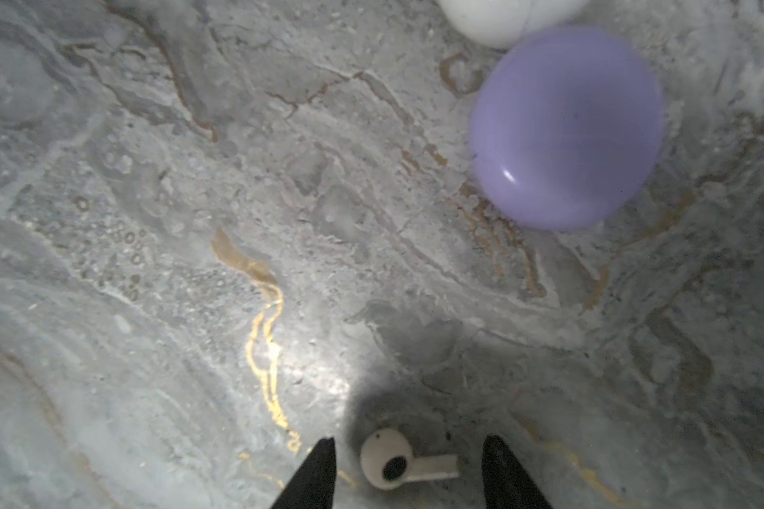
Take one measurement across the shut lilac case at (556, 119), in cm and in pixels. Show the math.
Physical size ≈ 4.7 cm
Edges: (499, 62), (632, 195)
Size in pixels = sqrt((632 - 499)^2 + (195 - 62)^2) = 188 px
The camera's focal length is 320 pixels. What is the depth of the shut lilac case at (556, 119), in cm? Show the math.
Distance = focal length * physical size / size in pixels = 320 * 4.7 / 188 = 8.0 cm
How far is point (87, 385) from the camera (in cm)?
11.4
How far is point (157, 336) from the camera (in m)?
0.11
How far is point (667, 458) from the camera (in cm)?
10.0
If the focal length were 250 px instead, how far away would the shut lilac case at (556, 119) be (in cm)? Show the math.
Distance = focal length * physical size / size in pixels = 250 * 4.7 / 188 = 6.2 cm
